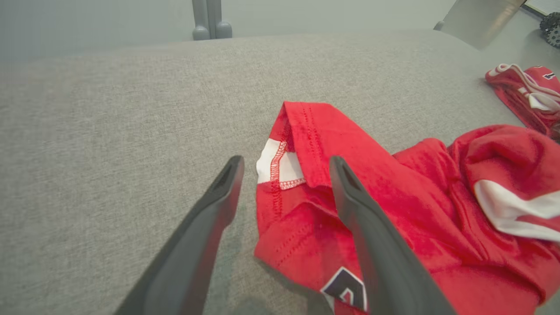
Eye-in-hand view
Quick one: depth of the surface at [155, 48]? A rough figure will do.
Approx. 25 cm

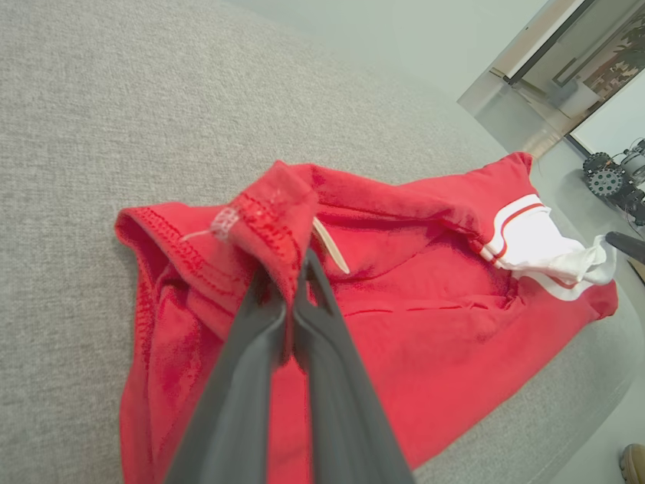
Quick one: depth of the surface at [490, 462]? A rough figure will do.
Approx. 20 cm

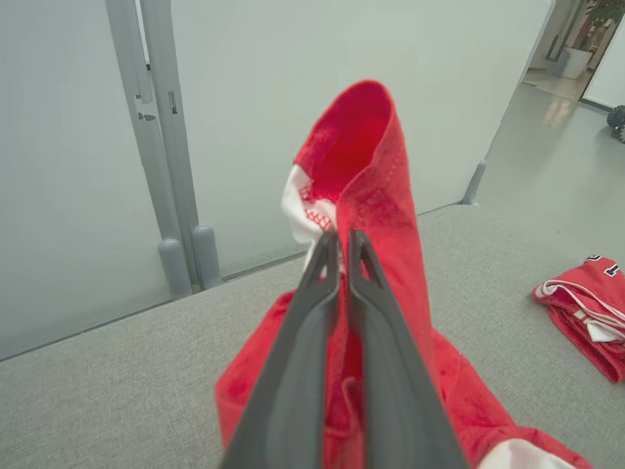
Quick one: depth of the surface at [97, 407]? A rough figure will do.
Approx. 26 cm

